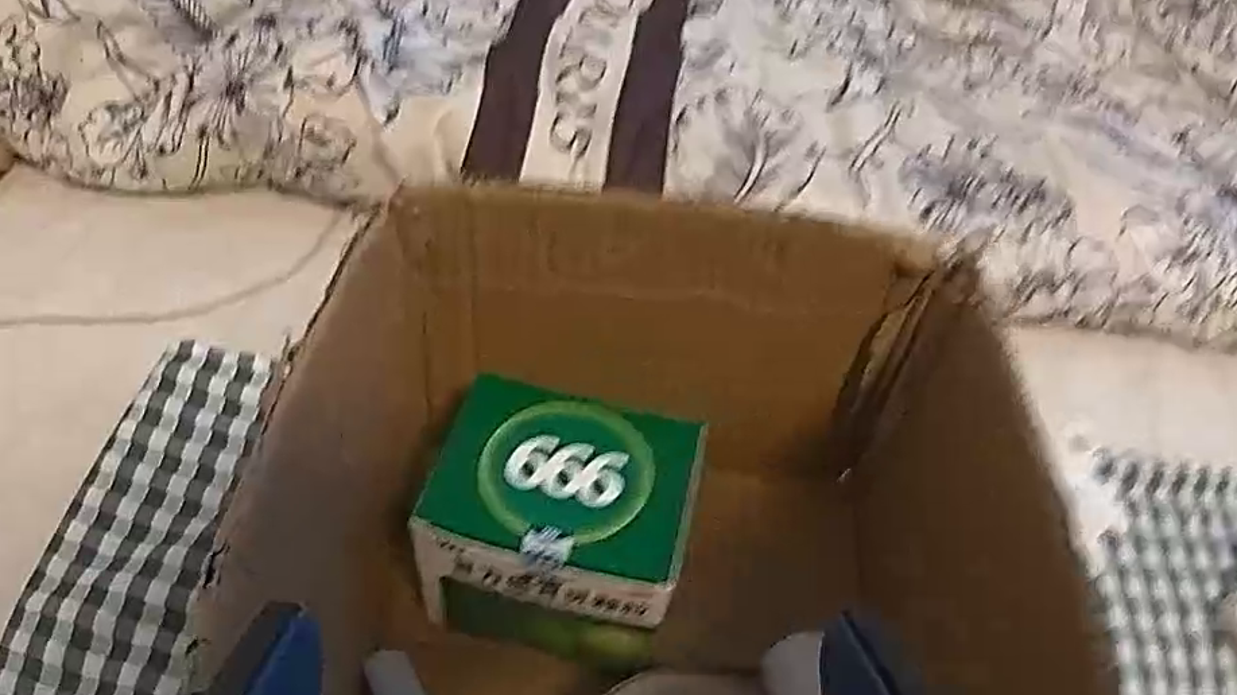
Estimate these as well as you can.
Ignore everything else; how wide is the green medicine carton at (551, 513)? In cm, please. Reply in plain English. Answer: The green medicine carton at (551, 513) measures 9.1 cm across.
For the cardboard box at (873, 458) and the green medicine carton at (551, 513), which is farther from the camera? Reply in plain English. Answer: Between the cardboard box at (873, 458) and the green medicine carton at (551, 513), the object deeper in the scene is the cardboard box.
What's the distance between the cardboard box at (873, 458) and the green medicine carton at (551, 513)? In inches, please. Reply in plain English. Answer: Measured in 3D, the distance from the cardboard box at (873, 458) to the green medicine carton at (551, 513) is 6.4 in.
